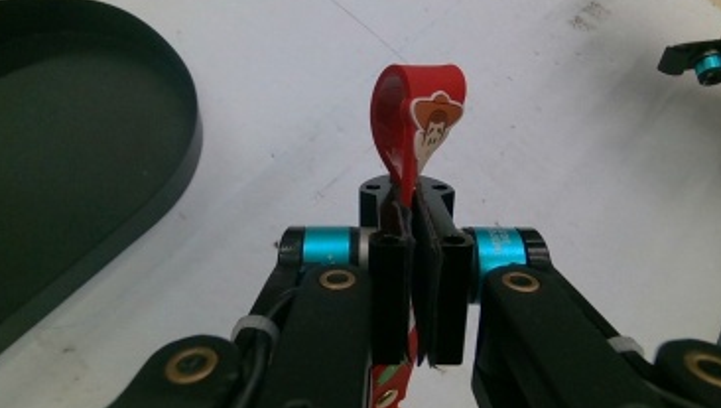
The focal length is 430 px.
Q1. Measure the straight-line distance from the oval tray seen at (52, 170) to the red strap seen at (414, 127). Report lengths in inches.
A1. Close to 9 in.

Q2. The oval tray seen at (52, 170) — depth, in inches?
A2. About 9 in from the camera.

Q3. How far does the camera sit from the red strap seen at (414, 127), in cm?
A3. It's about 9 cm away.

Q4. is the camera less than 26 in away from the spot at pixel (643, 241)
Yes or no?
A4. yes

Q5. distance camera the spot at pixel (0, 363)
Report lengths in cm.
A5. It's 21 cm away.

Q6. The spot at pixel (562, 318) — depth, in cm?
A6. About 6 cm.

